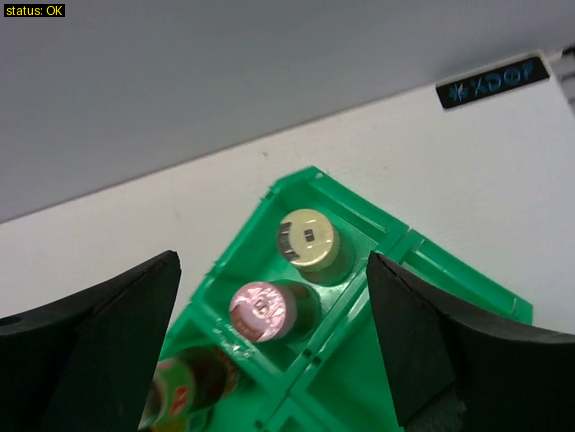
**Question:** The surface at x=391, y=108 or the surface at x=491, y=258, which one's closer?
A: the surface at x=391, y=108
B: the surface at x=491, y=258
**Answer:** B

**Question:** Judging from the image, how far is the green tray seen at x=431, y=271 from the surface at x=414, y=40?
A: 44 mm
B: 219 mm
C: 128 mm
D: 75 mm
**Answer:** B

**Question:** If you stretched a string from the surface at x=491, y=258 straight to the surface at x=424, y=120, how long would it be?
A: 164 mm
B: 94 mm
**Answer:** A

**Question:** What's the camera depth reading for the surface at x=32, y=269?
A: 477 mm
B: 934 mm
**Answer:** A

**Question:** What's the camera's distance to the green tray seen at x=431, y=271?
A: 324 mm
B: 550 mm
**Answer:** A

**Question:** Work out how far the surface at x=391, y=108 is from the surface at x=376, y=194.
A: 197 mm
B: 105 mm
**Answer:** B

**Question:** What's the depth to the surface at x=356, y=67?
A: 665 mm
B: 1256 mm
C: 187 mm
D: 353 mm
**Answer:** D

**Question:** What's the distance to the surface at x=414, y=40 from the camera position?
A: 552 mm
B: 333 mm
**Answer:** B

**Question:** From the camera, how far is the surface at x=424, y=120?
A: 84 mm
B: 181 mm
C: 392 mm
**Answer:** C

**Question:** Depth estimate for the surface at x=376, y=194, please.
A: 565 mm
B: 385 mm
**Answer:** B

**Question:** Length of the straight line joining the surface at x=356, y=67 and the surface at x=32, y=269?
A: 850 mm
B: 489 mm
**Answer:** B

